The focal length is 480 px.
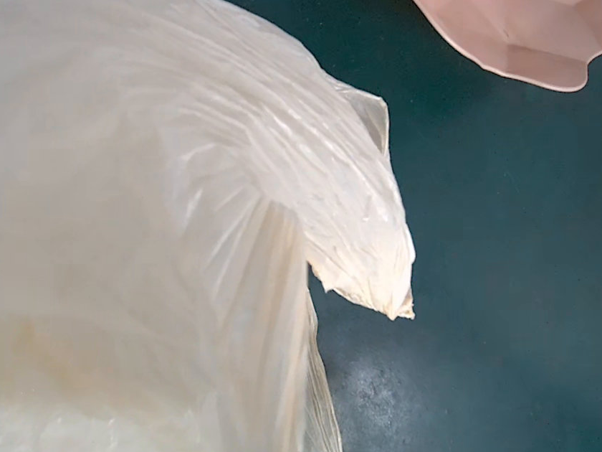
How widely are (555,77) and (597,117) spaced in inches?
5.14

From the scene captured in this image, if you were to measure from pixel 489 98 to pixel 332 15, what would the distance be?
136mm

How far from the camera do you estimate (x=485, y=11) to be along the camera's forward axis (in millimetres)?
349

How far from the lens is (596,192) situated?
411 millimetres

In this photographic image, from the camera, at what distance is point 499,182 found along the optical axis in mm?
377

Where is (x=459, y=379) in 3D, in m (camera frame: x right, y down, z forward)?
(0.116, 0.107, 0.369)

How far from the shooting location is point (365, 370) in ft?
1.122

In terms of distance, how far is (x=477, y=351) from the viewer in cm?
37.4

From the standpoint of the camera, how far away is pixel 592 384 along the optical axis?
1.357ft

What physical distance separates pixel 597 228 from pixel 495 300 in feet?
0.370

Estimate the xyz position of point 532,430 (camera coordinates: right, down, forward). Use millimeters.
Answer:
(181, 151, 394)

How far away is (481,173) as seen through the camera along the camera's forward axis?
371mm

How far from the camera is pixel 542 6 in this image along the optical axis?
0.359 metres

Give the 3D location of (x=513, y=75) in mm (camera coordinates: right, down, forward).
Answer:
(128, -86, 301)

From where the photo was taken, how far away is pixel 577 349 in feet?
1.336
